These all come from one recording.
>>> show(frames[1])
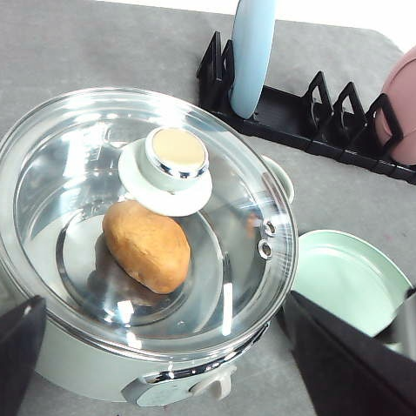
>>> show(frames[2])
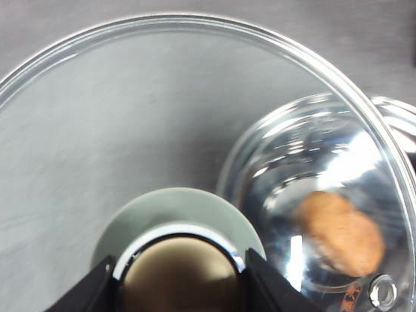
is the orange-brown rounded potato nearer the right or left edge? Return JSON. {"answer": "right"}
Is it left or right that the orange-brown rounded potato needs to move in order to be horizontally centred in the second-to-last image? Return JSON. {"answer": "right"}
